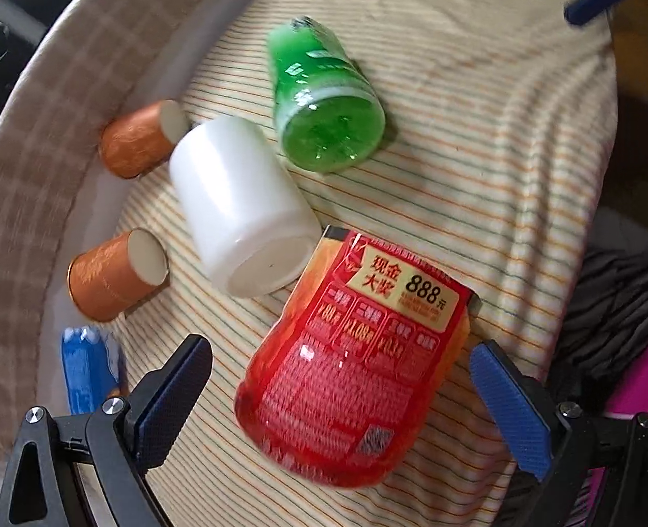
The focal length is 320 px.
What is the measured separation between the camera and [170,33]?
0.270 metres

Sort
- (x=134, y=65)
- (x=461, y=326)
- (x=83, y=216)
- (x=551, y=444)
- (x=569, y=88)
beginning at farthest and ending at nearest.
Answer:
(x=83, y=216), (x=134, y=65), (x=569, y=88), (x=461, y=326), (x=551, y=444)

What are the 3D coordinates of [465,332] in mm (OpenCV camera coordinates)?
(57, 28, 117)

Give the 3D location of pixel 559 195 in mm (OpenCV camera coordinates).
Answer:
(141, -40, 150)

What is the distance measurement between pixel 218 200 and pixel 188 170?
1.49 inches

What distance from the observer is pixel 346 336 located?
4.31 inches

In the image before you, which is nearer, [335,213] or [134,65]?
[335,213]

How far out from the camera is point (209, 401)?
0.219 m

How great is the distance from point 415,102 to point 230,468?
306mm

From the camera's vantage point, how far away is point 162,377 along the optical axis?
8.2 centimetres

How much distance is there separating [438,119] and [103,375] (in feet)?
1.171

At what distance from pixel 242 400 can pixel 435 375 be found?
0.256 ft

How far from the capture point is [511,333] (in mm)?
149

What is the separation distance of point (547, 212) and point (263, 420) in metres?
0.183

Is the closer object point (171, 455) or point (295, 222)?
point (295, 222)

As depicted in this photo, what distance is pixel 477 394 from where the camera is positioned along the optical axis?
0.151m

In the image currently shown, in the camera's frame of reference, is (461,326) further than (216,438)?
No

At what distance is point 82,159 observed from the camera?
10.16 inches

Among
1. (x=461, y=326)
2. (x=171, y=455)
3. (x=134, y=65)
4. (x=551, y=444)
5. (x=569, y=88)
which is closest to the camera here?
(x=551, y=444)

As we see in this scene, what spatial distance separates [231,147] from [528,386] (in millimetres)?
183

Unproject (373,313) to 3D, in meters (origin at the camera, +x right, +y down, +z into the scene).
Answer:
(0.017, 0.017, 0.109)

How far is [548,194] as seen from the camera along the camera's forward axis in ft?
0.501

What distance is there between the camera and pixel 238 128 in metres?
0.182
